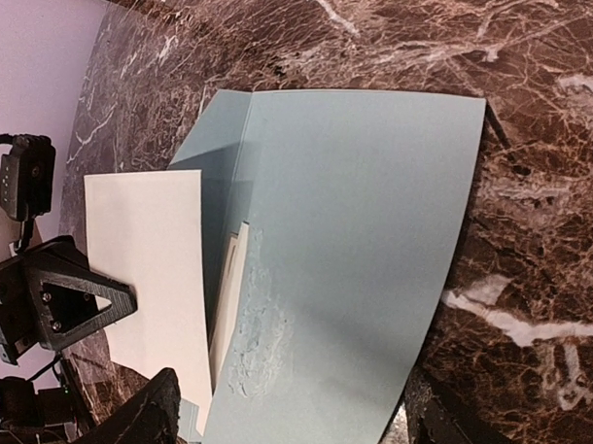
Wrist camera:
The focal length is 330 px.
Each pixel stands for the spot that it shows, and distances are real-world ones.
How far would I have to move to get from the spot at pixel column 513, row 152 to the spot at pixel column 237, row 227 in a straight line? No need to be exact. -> Best guess: 117 mm.
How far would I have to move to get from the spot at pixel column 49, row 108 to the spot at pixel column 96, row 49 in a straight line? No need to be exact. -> Best guess: 143 mm.
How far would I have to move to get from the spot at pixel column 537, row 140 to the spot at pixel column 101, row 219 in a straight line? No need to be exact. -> Best guess: 202 mm.
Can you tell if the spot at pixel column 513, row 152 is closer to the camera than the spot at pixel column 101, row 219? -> yep
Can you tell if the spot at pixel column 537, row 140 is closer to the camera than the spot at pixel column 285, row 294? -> yep
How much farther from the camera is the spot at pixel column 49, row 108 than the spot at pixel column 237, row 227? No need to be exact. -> Approximately 319 mm.
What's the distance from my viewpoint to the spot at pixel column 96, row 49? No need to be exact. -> Estimated at 455 mm.
